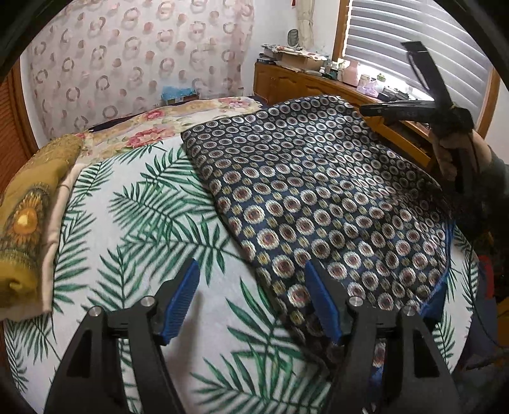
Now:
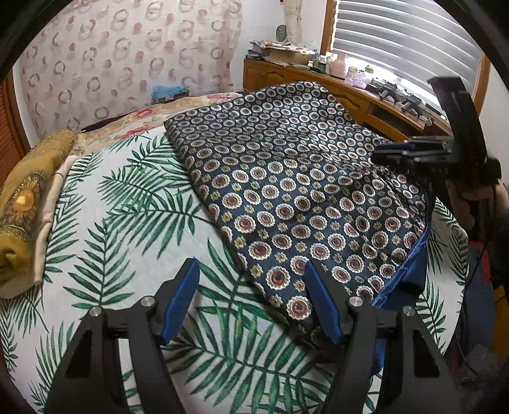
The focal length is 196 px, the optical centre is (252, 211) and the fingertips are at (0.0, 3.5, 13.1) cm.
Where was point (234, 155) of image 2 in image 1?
[264, 180]
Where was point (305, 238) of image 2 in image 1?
[342, 278]
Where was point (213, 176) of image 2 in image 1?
[245, 208]
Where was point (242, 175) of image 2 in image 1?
[276, 207]
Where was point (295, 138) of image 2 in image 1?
[324, 160]
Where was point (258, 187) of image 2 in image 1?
[293, 221]
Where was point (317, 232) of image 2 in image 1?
[353, 272]
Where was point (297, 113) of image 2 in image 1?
[323, 130]
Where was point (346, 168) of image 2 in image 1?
[375, 197]
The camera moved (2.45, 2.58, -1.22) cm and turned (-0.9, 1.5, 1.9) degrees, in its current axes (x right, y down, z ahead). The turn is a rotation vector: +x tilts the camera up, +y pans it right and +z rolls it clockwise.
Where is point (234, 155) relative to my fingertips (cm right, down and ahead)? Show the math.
Match in image 1: (264, 180)
Lens distortion: small
Without the rotation = (264, 180) rotated by (0.9, -1.5, -1.9) degrees = (258, 177)
Parallax in x = 258 - 234 = 24 px
Pixels from centre = 258 - 252 = 6 px
Depth = (focal length * move right - pixels from centre * move ahead) / parallax = (196 * 2.45 - 6 * (-1.22)) / 24 = (480.2 - (-7.32)) / 24 = 487.52 / 24 = 20.3 cm
Right of the camera: about -2.0 cm
Down from the camera: about -6.0 cm
From the fingertips = (right, down, depth) - fingertips = (-2.0, -6.0, 20.3) - (0.0, 3.5, 13.1) = (-2.0, -9.5, 7.2) cm
Would the fingertips close on that exact spot? no
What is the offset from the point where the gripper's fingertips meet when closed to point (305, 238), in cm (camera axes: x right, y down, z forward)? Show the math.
Match in image 1: (342, 278)
Lens distortion: too large to triangulate
Depth by eye: about 14.3 cm
Right of the camera = (x - centre x) * depth / focal length = (305 - 252) * 14.3 / 196 = 3.9 cm
Down from the camera = (y - centre y) * depth / focal length = (238 - 211) * 14.3 / 196 = 2.0 cm
From the fingertips = (right, down, depth) - fingertips = (3.9, 2.0, 14.3) - (0.0, 3.5, 13.1) = (3.9, -1.5, 1.2) cm
Would the fingertips close on that exact spot? no
